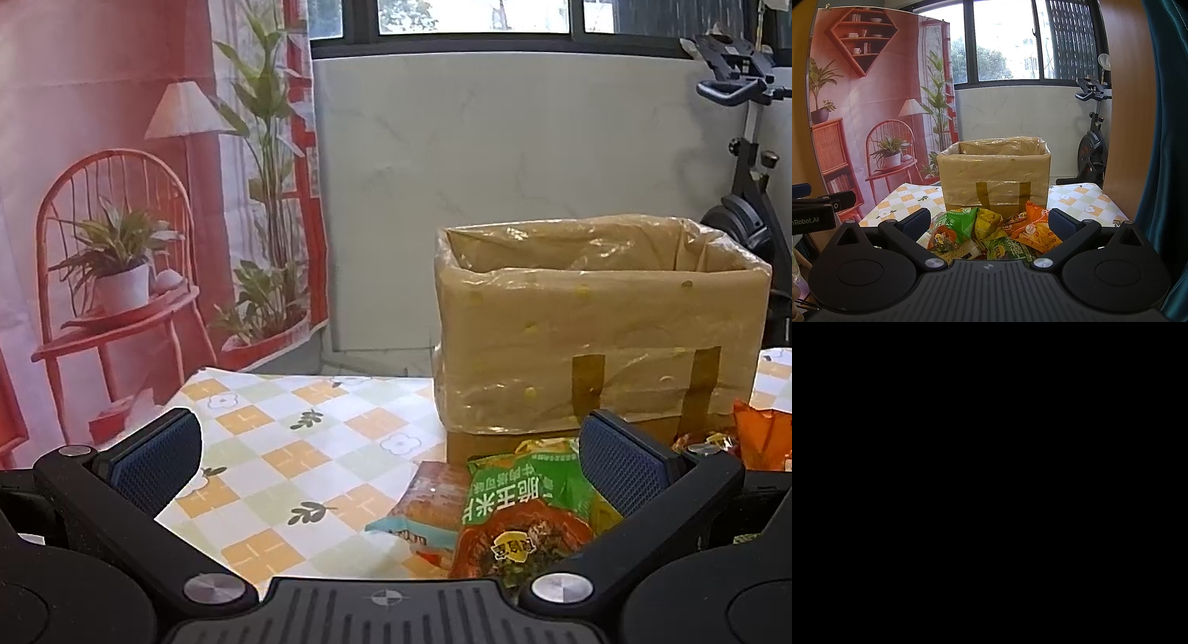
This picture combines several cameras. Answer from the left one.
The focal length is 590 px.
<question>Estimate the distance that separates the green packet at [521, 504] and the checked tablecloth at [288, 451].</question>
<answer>around 31.5 cm</answer>
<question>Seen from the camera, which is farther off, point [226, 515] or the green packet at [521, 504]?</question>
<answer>point [226, 515]</answer>
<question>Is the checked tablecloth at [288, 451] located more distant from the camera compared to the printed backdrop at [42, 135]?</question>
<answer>no</answer>
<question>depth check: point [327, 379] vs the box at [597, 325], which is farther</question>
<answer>point [327, 379]</answer>
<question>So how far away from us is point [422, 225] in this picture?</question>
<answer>around 184.4 cm</answer>
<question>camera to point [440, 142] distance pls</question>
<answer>around 174.7 cm</answer>
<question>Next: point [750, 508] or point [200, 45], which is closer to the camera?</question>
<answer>point [750, 508]</answer>
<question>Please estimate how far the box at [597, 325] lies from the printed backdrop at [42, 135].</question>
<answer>around 94.6 cm</answer>
